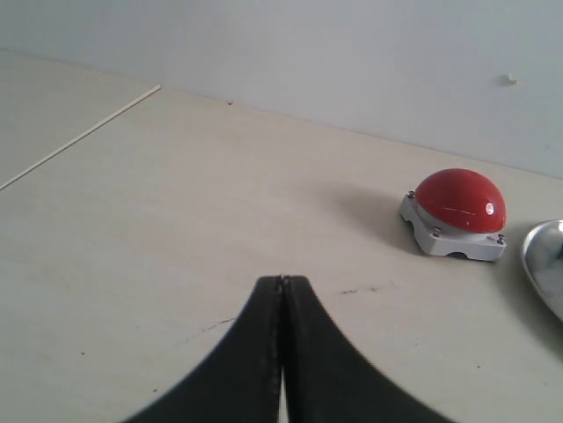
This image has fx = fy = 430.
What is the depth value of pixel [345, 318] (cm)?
Looks like 36.5 cm.
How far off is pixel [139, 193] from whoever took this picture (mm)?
Roughly 477 mm.
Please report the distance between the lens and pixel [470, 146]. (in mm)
Looks like 681 mm.
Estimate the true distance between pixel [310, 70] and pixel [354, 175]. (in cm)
My estimate is 20.2 cm.
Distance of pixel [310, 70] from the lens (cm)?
Pixel [310, 70] sits about 67.9 cm away.
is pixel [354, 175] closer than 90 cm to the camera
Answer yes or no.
Yes.
